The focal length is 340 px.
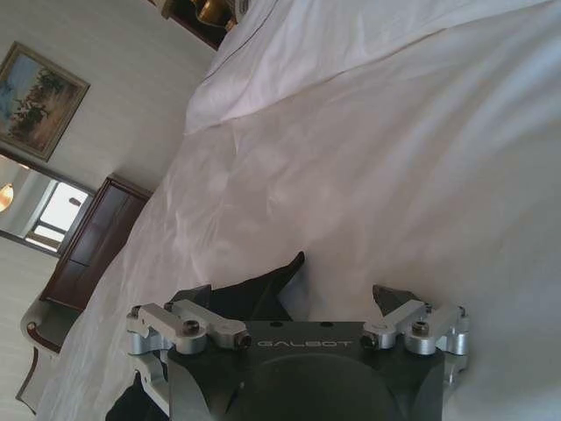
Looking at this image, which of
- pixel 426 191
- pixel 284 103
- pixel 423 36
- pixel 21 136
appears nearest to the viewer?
pixel 426 191

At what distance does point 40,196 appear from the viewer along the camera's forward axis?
2965 millimetres

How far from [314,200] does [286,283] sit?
0.240 feet

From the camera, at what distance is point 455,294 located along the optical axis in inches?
6.19

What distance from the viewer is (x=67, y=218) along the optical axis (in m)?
3.07

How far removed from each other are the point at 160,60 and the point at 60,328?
2462 mm

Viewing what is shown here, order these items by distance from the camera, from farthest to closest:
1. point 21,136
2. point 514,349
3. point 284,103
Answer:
point 21,136 > point 284,103 > point 514,349

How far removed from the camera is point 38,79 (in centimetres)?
283.6

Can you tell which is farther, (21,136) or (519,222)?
(21,136)

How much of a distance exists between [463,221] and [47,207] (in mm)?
3527

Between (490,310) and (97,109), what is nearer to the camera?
(490,310)

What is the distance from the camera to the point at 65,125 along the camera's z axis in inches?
116.63

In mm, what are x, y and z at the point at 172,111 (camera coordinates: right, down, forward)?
(-992, -959, 3257)

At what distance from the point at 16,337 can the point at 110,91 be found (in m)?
2.38

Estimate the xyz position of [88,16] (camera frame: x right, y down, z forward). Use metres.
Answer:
(-1.591, -1.666, 2.888)

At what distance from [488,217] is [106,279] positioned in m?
1.39

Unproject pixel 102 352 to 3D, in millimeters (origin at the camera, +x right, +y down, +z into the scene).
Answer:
(-368, 294, 720)

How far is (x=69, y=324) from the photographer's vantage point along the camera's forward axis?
2.83 metres

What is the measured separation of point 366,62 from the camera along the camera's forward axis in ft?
1.07

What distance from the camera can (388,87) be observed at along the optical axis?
0.27 m

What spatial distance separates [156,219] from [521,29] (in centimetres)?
93.9

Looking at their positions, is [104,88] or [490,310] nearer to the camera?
[490,310]

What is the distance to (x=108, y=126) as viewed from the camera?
308.6 centimetres
